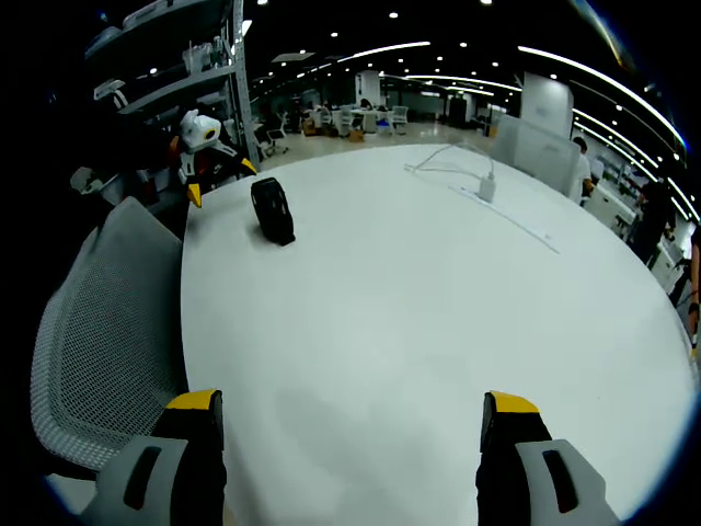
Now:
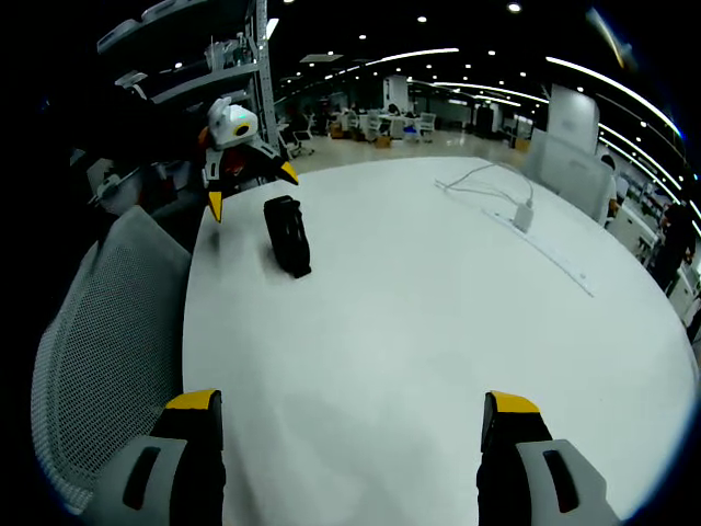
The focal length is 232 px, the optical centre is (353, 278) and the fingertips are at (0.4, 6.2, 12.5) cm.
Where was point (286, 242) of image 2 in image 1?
[272, 216]
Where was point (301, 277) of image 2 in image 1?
[287, 245]
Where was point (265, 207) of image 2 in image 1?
[252, 188]
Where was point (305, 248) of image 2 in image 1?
[289, 220]
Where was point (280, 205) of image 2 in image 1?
[266, 185]
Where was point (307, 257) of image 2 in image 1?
[291, 228]
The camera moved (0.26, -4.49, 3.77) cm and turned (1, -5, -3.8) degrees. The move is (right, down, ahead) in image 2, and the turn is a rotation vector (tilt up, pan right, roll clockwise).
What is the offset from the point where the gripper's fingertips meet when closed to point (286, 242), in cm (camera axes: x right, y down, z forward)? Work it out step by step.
Match in image 1: (272, 216)
Lens distortion: too large to triangulate
Estimated depth ≈ 28.5 cm
Right of the camera ≈ -8.6 cm
Down from the camera ≈ -4.5 cm
From the fingertips = (right, down, depth) − fingertips = (-8.6, -4.5, 28.5) − (0.4, 6.2, 12.5) = (-9.0, -10.7, 16.0) cm
Between the fingers? no
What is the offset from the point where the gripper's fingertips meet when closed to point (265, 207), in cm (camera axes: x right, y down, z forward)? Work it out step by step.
Match in image 1: (252, 188)
Lens distortion: too large to triangulate
Estimated depth ≈ 29.4 cm
Right of the camera ≈ -12.2 cm
Down from the camera ≈ -9.7 cm
From the fingertips = (right, down, depth) − fingertips = (-12.2, -9.7, 29.4) − (0.4, 6.2, 12.5) = (-12.6, -15.9, 16.9) cm
Between the fingers? no
